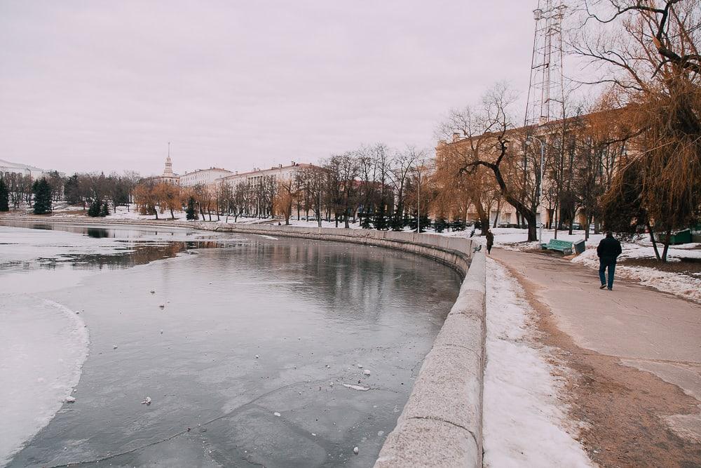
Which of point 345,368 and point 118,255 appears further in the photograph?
point 118,255

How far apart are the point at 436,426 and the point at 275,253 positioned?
1113 inches

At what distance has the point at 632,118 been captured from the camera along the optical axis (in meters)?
15.1

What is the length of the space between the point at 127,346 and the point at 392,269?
15.4 meters

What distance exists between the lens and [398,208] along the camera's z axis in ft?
212

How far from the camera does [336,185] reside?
70.5m

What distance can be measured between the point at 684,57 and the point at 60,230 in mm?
69377

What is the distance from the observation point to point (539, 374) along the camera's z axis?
19.2ft

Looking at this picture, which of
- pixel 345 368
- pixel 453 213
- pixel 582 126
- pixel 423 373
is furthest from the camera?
pixel 453 213

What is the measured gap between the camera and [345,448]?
188 inches

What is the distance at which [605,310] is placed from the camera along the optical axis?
10.2m

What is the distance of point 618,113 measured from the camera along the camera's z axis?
16688mm

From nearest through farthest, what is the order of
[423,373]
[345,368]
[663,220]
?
[423,373] < [345,368] < [663,220]

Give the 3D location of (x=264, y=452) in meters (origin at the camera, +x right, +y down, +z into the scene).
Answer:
(-0.90, 2.29, 4.67)

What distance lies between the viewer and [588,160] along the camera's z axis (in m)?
36.1

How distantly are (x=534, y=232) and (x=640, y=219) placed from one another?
63.7 feet

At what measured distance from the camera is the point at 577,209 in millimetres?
46594

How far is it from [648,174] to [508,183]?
24405mm

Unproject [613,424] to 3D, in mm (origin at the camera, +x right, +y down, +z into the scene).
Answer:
(2611, 1889, 4434)

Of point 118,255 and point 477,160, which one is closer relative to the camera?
point 118,255

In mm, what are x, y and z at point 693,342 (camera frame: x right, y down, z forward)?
(5830, 1846, 7574)

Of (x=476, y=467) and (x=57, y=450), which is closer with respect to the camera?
(x=476, y=467)

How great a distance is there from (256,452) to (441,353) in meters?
2.20
